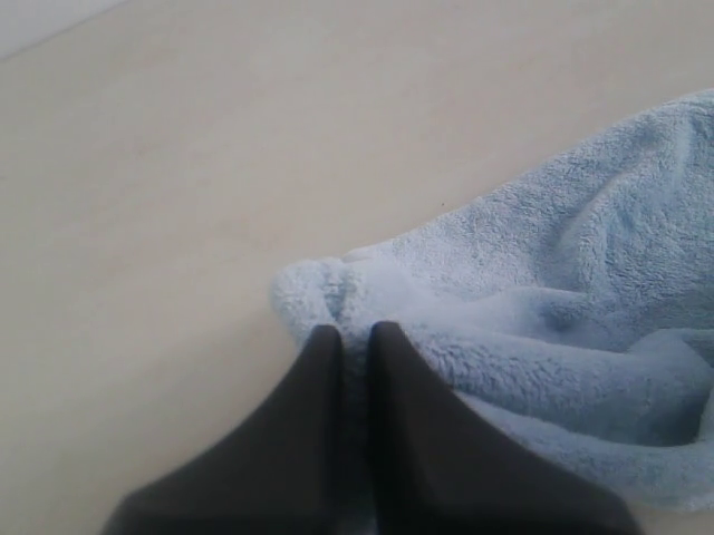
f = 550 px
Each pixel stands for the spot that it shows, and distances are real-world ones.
Between point (x=441, y=166) and point (x=107, y=329), the distance is 26.8 cm.
Along the camera's viewing axis, point (x=166, y=219) is 43.2 cm out.
The camera's distance to point (x=335, y=69) comes out to 46.0 cm.
For point (x=441, y=166) versus point (x=64, y=201), the deeper object is point (x=64, y=201).
Relative to the camera, point (x=107, y=329) sits at a depth of 40.1 cm.
In this image, the depth of point (x=437, y=185) is roughly 38.8 cm.
The distance between the lens and point (x=263, y=264) is 39.3 cm.
